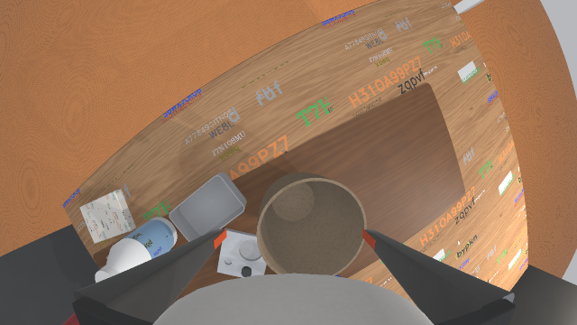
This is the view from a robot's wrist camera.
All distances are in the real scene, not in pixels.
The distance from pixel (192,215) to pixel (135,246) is 11.4 cm.
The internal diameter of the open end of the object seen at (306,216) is 9.5 cm.
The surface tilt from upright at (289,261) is 2 deg.
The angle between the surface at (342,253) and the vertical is 1 deg.
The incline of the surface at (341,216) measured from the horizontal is 86 deg.
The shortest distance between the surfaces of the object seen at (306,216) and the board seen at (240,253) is 3.1 cm.
